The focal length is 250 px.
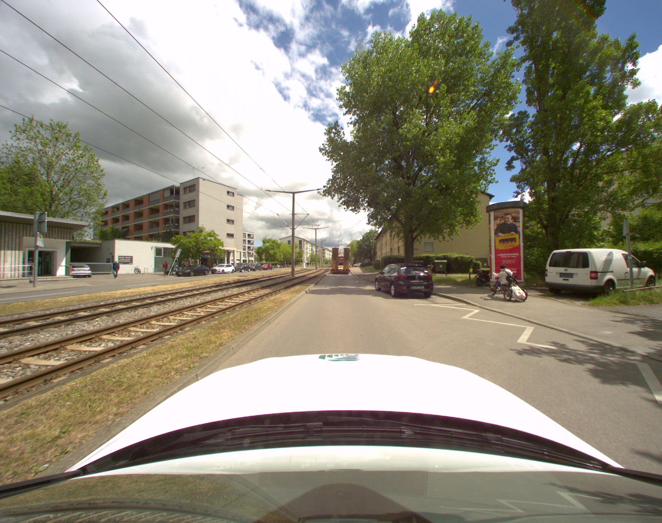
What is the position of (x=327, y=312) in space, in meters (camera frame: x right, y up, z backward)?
(-0.26, -1.57, -7.49)

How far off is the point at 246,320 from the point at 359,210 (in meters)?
16.8

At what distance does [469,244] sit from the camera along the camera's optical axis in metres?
33.2

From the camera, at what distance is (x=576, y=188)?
43.1ft

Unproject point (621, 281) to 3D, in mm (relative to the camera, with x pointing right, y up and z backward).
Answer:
(10398, -782, -9008)

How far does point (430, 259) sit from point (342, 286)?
53.2ft

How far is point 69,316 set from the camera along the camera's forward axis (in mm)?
8084

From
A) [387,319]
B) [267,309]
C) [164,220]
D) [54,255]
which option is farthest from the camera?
[164,220]

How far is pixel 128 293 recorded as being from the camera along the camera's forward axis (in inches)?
498

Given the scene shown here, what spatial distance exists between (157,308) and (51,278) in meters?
18.7

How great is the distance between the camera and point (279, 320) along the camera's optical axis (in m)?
6.57

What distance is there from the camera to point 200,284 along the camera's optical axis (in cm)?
1788

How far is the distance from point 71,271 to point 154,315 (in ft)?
88.9

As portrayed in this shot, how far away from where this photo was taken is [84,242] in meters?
36.9

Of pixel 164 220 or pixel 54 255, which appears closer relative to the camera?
pixel 54 255

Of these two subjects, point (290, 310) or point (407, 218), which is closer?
point (290, 310)

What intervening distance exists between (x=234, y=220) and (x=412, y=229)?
129 feet

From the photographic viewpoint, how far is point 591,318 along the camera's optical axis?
6.27 meters

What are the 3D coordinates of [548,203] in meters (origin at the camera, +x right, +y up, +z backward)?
(11.56, 3.02, -13.45)

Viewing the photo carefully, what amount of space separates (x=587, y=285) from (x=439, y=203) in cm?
930

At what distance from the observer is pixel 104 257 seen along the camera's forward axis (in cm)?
3788

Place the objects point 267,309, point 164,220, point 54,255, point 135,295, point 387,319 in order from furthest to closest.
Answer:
point 164,220
point 54,255
point 135,295
point 267,309
point 387,319
